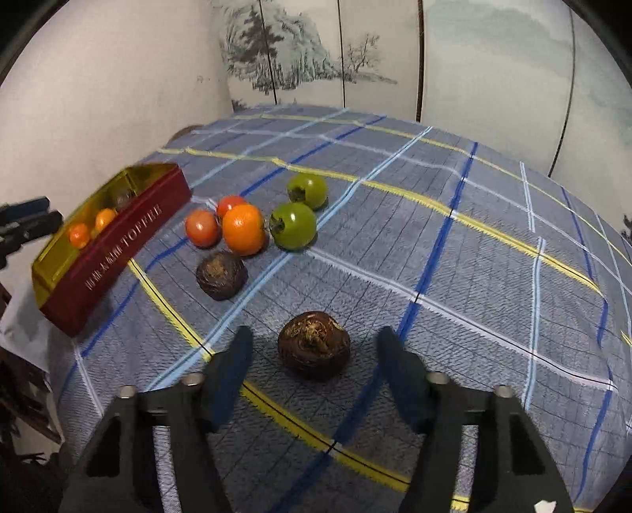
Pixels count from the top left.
The real-world width of the orange at pixel x=242, y=223 is close to 32 mm.
A gripper closing on the dark brown fruit at pixel x=312, y=346 needs an opening of about 38 mm.
